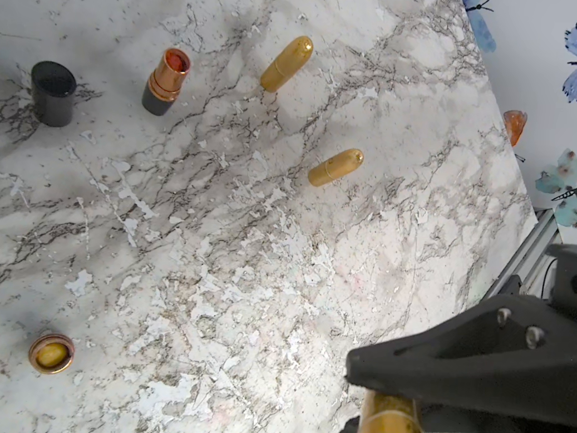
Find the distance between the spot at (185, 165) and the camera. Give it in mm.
335 millimetres

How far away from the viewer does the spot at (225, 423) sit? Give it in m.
0.309 metres

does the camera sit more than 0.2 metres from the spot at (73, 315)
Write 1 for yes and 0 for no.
1

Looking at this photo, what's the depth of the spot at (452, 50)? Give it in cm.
55.5 centimetres

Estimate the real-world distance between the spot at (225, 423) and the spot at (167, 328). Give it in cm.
8.6 centimetres

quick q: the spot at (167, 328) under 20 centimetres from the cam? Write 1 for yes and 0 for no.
0

